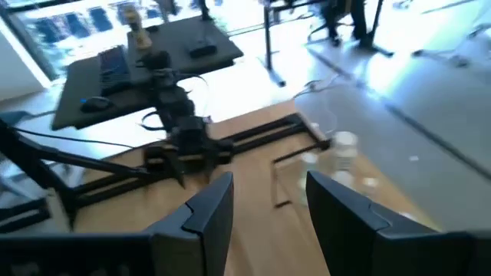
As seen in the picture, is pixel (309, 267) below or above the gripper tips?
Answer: Below
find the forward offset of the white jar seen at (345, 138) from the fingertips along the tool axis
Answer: 35.0 centimeters
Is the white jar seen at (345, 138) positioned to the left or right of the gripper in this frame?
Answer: Right
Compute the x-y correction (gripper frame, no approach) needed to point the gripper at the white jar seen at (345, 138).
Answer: Right by 17.1 centimeters; down by 11.1 centimeters
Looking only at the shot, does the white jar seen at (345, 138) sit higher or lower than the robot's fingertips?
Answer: Higher
